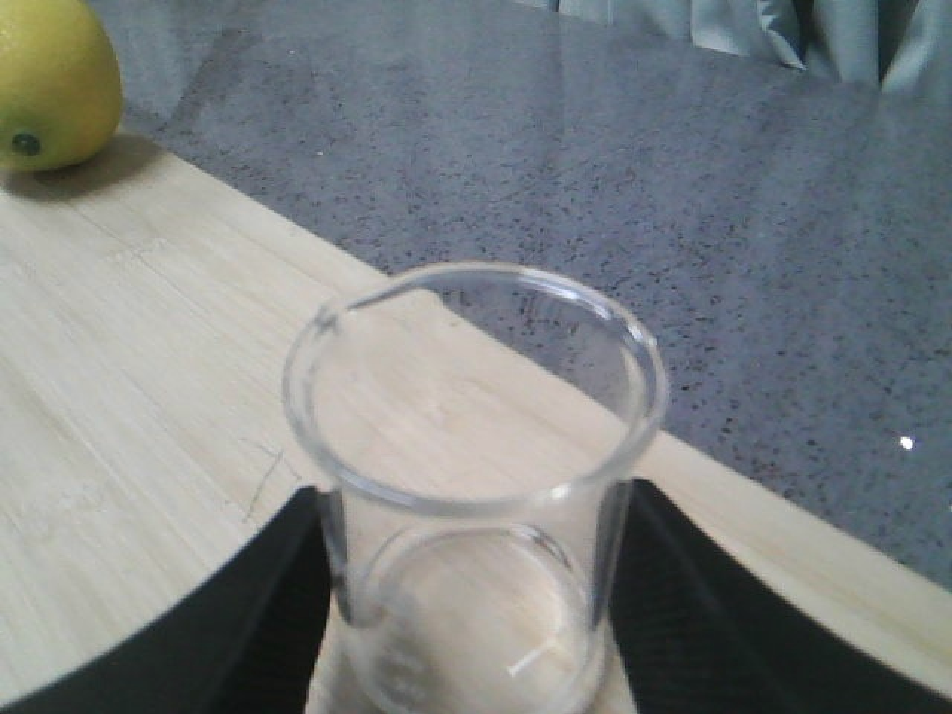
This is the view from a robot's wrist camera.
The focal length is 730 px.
The planar move that aligns the end effector with the lemon is 14.6 centimeters to the left and 6.4 centimeters up.
For the fingertips to be even with the lemon, the arm must advance 17.7 centimeters.
